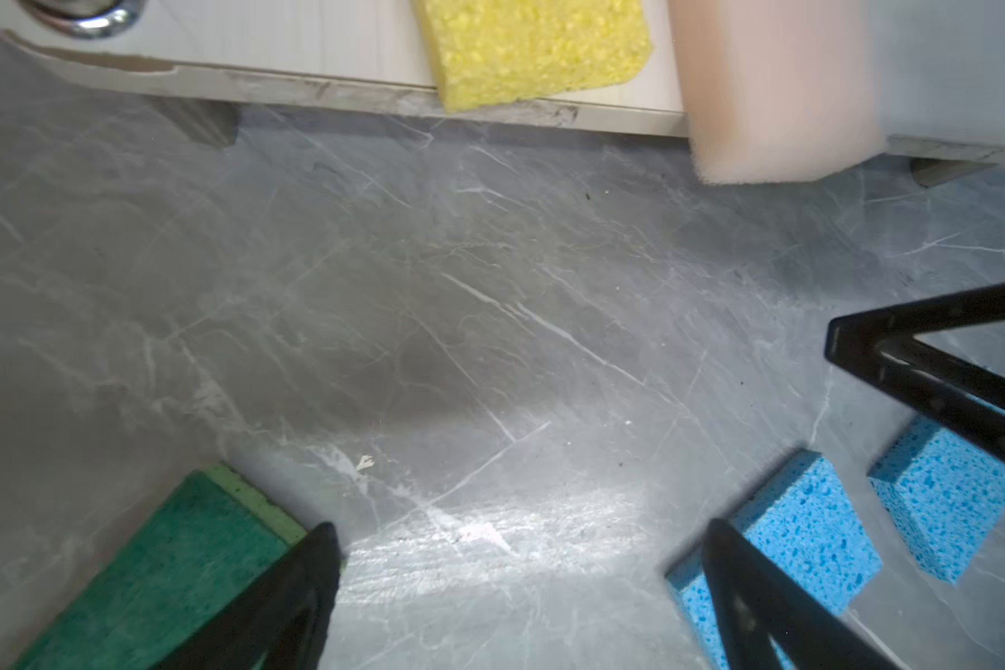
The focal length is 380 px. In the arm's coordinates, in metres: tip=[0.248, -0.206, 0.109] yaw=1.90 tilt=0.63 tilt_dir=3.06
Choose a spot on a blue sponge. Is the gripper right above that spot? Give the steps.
Blue sponge: pixel (947, 489)
Where the gripper would land: (471, 459)
Offset right in the image ~ 0.302 m
Offset up in the image ~ -0.032 m
Image right, in the arm's axes = (cos(yaw), sin(yaw)) = (cos(1.90), sin(1.90)) = (-0.323, 0.946)
Image up, in the arm's axes = (-sin(yaw), cos(yaw)) = (-0.946, -0.323)
Move = offset right * image right + offset up * image up = 0.302 * (-0.323, 0.946) + (-0.032) * (-0.946, -0.323) = (-0.067, 0.296) m
Goal = tip + move = (0.248, -0.206) + (-0.067, 0.296) = (0.181, 0.090) m
Length of the move = sqrt((-0.067)**2 + 0.296**2) = 0.303 m
Lined up (within 0.02 m)? 0.303 >= 0.02, so no
